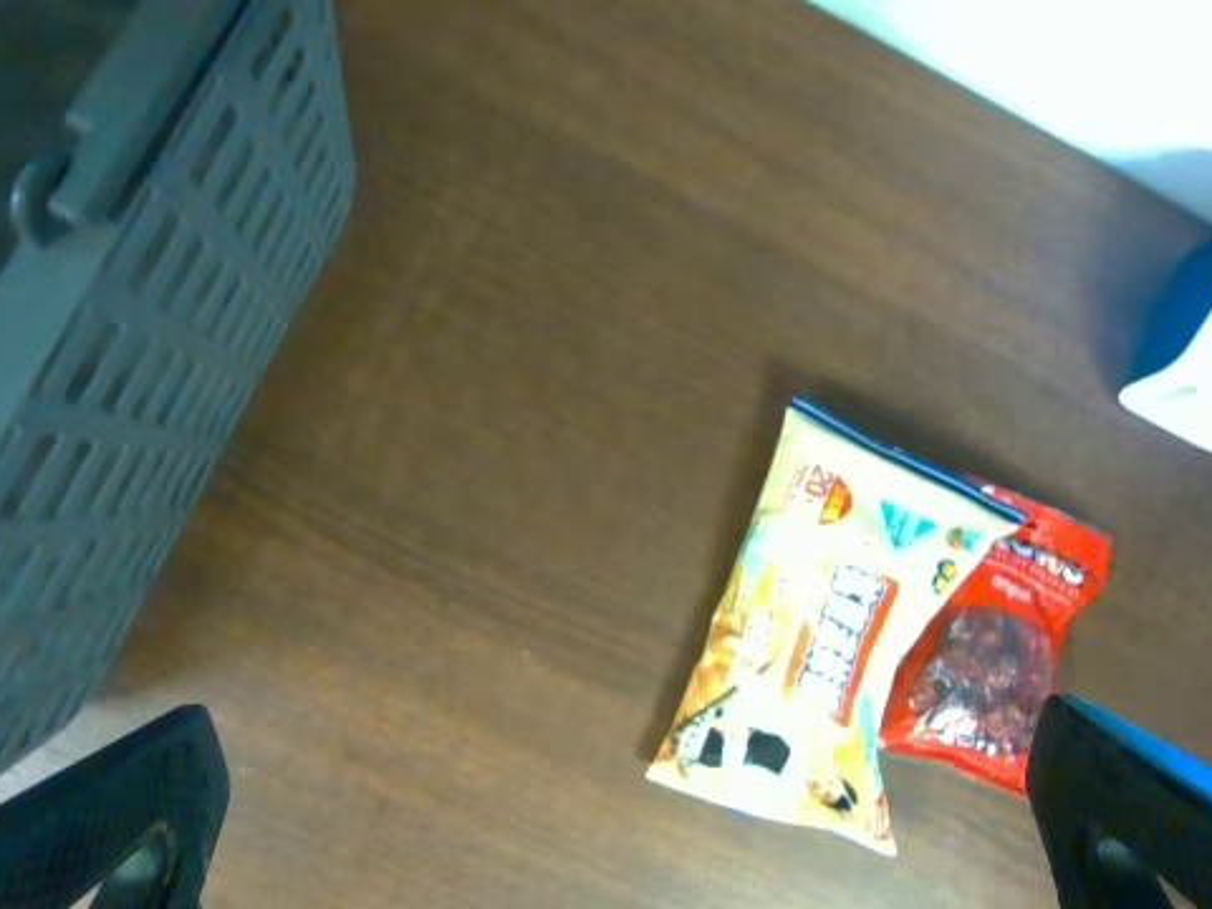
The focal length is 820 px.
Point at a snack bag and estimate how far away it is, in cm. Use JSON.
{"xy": [874, 528], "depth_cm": 43.3}
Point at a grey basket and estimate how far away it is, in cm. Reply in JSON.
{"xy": [89, 165], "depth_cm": 20.2}
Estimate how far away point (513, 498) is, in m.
0.46
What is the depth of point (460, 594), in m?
0.45
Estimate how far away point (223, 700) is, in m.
0.43
